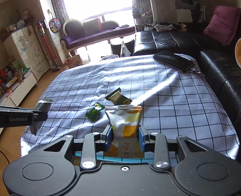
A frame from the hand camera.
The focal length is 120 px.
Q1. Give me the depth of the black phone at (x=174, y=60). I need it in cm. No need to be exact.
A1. The depth of the black phone at (x=174, y=60) is 44 centimetres.

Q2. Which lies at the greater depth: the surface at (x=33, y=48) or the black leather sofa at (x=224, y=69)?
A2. Checking the surface at (x=33, y=48) against the black leather sofa at (x=224, y=69), the farther from the camera turns out to be the surface at (x=33, y=48).

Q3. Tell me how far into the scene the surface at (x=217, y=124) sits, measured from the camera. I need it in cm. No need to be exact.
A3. From where the picture was taken, the surface at (x=217, y=124) is about 23 centimetres away.

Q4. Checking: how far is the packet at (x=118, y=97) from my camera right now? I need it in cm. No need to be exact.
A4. In this image, the depth of the packet at (x=118, y=97) is roughly 34 centimetres.

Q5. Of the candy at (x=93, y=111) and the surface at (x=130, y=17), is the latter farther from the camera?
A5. yes

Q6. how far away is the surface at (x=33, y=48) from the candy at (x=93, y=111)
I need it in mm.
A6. As the crow flies, the candy at (x=93, y=111) to the surface at (x=33, y=48) is 2762 millimetres.

